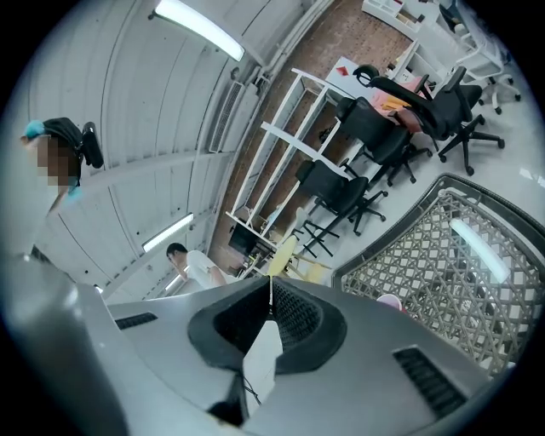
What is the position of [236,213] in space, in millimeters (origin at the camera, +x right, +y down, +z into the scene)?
(-849, -35, 2903)

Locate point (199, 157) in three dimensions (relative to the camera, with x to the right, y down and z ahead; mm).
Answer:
(-1200, -943, 1843)

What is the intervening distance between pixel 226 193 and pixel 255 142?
147.7 centimetres

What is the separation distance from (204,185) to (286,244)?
2.33m

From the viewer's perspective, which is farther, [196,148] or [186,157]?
[196,148]

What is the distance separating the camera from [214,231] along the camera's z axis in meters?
4.05

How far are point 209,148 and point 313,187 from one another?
1.76 metres

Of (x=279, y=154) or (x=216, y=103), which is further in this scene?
(x=279, y=154)

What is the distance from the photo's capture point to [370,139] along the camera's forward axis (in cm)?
116.8

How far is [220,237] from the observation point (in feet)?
13.40

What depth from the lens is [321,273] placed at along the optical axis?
4.149 ft

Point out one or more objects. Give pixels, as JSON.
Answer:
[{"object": "cup", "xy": [389, 301]}]

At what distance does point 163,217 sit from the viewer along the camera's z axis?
79.23 inches

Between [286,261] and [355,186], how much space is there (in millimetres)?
1068

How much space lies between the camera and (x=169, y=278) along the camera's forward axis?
3.17m

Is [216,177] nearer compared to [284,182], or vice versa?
[284,182]

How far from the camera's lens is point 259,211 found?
9.554 feet

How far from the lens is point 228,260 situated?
4.55 metres
